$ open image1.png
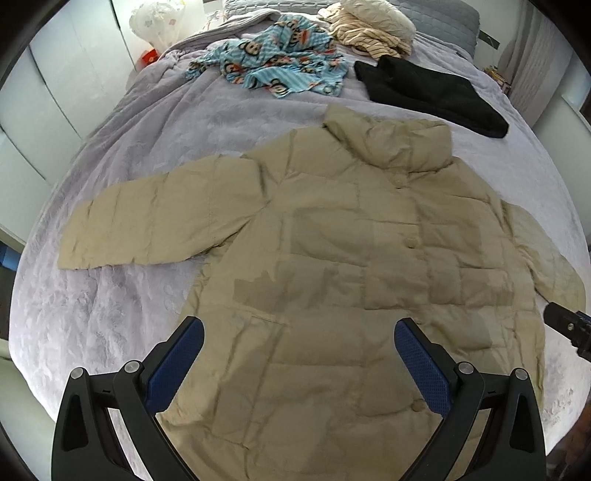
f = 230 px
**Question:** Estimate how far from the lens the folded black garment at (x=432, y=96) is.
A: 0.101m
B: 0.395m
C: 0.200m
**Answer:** B

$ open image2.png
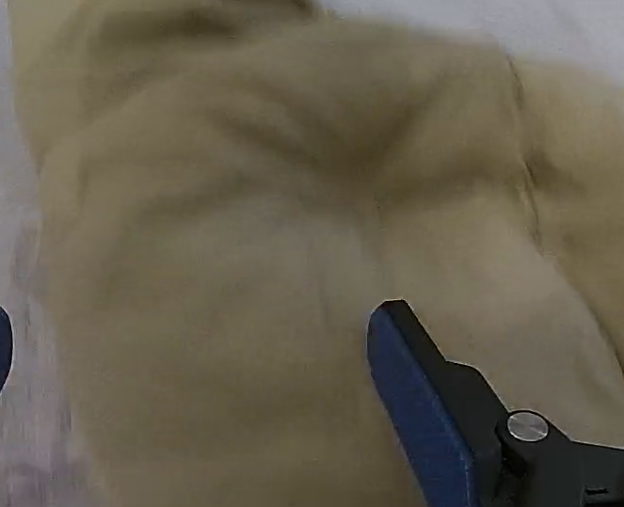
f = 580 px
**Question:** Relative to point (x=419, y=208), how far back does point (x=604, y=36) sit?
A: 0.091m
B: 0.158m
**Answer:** A

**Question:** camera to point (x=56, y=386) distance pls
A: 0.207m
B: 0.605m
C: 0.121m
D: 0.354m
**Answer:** A

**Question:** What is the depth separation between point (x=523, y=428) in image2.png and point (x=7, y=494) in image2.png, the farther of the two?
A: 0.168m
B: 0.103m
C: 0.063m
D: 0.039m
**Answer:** B

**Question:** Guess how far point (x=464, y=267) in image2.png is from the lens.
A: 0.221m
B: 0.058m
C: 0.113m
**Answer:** A

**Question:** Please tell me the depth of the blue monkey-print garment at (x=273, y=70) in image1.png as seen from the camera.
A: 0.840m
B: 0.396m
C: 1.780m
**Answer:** B

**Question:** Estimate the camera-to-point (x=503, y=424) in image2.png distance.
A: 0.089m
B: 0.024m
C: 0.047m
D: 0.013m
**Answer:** A

